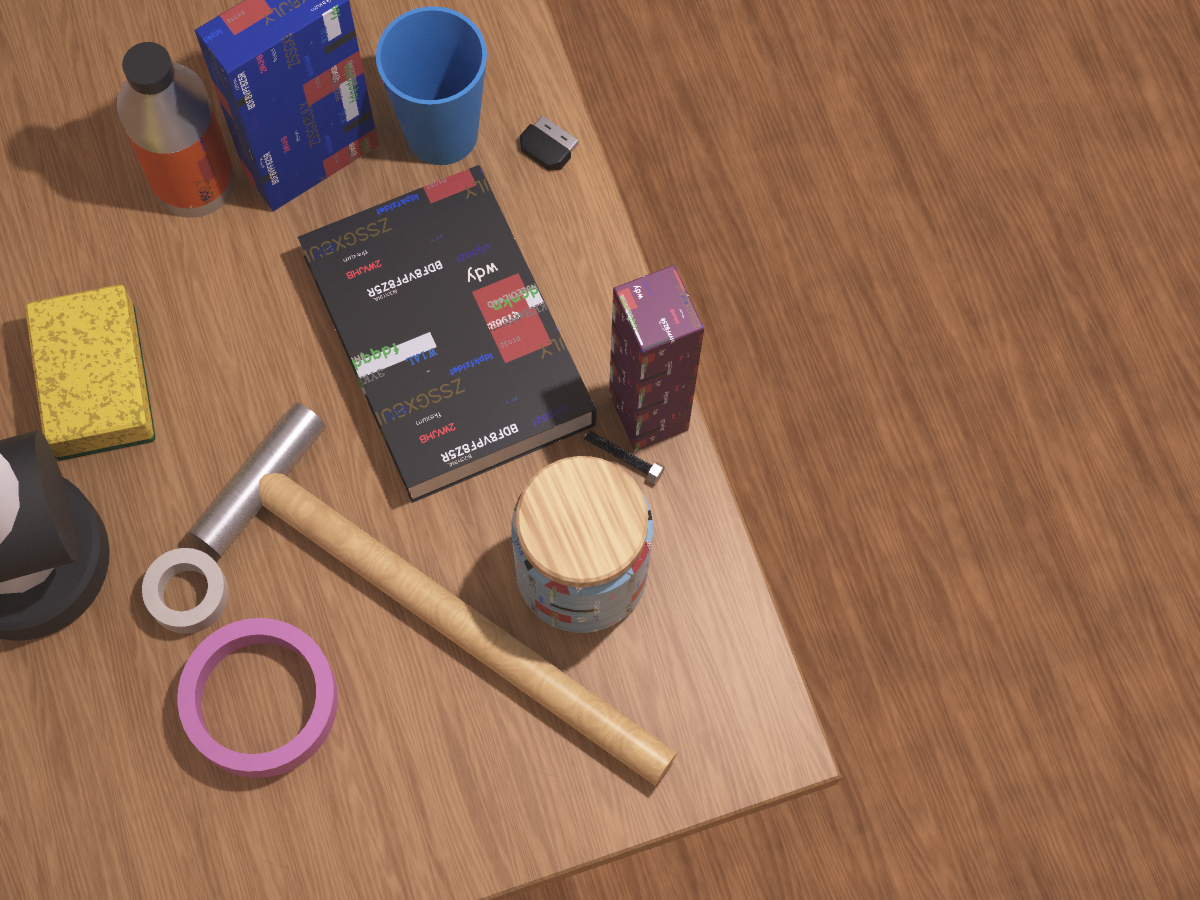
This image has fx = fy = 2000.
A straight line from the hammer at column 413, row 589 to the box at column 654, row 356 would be 0.23 m long.
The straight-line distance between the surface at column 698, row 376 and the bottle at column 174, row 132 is 1.10 m.
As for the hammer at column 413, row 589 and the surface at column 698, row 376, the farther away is the surface at column 698, row 376.
